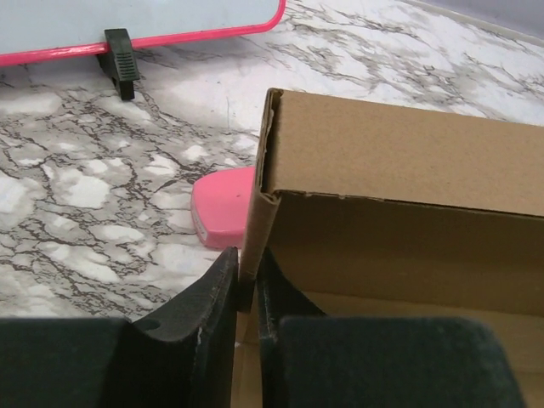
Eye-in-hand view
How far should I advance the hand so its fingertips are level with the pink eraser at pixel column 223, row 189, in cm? 5.6 cm in the pointing direction.
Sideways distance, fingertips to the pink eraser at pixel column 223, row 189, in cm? About 1.5 cm to the left, I think.
